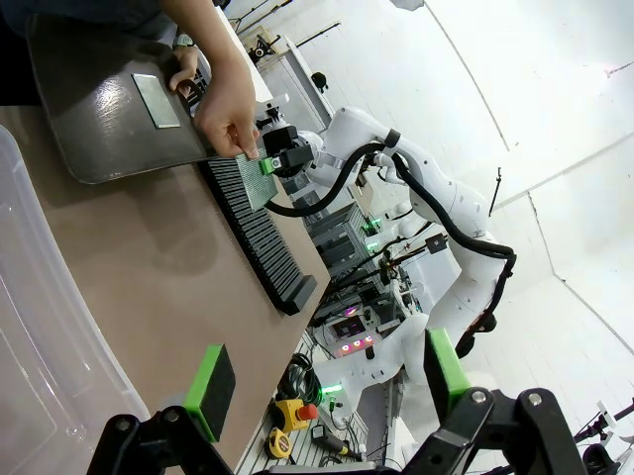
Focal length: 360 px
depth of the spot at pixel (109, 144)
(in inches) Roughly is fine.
Roughly 17 in.
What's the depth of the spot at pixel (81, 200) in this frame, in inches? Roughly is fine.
That's 16 in.
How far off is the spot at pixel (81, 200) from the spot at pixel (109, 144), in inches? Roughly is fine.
About 4 in apart.
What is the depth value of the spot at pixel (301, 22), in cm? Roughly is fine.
Depth: 387 cm.
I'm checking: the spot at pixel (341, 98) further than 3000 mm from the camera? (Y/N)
Y
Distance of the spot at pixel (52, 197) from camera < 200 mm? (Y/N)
N
